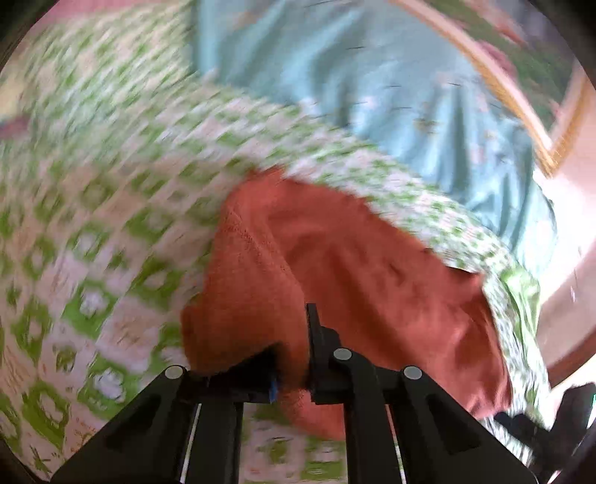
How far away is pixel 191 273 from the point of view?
0.183 metres

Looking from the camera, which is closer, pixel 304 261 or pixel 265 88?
pixel 304 261

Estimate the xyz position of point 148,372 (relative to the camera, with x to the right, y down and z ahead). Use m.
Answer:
(-0.098, 0.082, 0.117)

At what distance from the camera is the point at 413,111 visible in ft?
1.162

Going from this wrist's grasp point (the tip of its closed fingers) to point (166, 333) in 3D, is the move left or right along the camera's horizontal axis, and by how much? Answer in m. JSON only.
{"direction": "left", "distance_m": 0.092}

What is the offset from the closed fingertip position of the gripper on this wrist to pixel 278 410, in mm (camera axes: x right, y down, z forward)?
(-10, 78, 3)

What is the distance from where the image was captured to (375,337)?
19.5 centimetres

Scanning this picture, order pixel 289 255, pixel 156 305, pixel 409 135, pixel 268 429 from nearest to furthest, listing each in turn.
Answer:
pixel 268 429
pixel 156 305
pixel 289 255
pixel 409 135

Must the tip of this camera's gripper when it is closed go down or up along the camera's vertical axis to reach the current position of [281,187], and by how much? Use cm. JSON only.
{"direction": "up", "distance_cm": 11.3}

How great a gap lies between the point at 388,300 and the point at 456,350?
0.508 ft

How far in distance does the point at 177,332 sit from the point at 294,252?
0.435ft

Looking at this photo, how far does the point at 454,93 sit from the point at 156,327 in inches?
23.48

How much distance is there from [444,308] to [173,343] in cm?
32.7

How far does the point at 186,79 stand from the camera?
1.165 feet

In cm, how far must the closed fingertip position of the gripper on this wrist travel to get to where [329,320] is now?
7.7

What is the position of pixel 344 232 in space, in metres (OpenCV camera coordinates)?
(0.062, -0.022, 0.273)

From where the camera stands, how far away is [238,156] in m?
0.303

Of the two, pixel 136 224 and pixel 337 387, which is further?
pixel 136 224

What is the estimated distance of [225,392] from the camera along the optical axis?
2.47 inches

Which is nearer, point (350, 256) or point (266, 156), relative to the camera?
point (350, 256)

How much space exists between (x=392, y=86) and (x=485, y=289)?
489 mm

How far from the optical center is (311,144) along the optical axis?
367 mm

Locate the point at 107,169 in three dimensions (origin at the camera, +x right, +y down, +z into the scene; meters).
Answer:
(-0.226, -0.099, 0.199)

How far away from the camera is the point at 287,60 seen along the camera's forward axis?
32.7 cm

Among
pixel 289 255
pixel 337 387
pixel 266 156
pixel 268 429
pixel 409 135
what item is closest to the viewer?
pixel 337 387

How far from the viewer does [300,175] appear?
0.322 metres

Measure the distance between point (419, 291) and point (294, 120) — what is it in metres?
0.361
